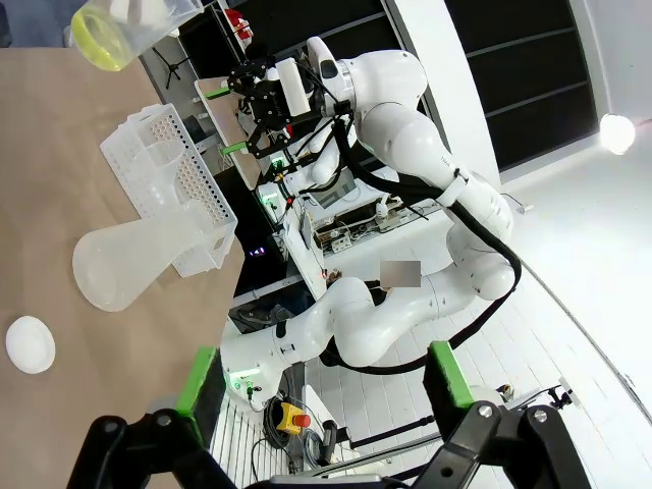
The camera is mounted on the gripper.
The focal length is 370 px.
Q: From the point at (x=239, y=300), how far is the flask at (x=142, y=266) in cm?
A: 181 centimeters
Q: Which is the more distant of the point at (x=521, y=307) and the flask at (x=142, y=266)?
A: the point at (x=521, y=307)
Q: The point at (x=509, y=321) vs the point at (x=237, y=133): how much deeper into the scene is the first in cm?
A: 109 centimeters
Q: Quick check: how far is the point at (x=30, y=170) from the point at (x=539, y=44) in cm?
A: 590 centimeters
